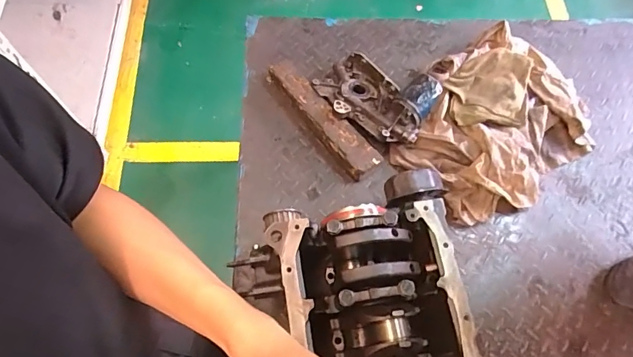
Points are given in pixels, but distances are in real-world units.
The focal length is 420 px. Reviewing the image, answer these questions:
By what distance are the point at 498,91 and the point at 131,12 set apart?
174.5 cm

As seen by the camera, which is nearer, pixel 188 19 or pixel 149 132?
pixel 149 132

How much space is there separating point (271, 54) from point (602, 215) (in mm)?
819

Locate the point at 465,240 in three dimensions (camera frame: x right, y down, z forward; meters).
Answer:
(0.299, 0.124, 0.846)

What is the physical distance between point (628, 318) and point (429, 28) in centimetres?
74.5

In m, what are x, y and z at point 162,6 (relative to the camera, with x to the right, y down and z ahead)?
(-0.745, -0.832, 2.042)

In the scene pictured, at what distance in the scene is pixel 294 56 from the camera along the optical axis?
1.03 metres

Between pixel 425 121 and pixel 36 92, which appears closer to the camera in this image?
pixel 36 92

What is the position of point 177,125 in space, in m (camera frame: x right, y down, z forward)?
(-0.587, -0.222, 1.779)

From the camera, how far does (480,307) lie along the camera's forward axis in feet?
2.61

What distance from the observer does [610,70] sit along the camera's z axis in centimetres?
100.4

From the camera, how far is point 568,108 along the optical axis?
2.994ft

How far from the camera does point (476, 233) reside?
849 millimetres

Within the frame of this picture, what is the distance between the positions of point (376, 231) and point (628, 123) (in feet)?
2.55

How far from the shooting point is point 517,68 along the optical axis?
3.135 feet

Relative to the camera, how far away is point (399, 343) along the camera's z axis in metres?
0.50

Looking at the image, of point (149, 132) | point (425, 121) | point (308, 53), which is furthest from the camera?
point (149, 132)

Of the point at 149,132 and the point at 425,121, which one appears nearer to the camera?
the point at 425,121

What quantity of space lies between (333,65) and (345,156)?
0.795ft

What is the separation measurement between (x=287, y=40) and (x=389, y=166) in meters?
0.41

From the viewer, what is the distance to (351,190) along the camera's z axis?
892mm

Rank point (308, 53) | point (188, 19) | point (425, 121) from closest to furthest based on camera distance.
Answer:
point (425, 121), point (308, 53), point (188, 19)

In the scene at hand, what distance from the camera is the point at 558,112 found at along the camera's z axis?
92.4cm
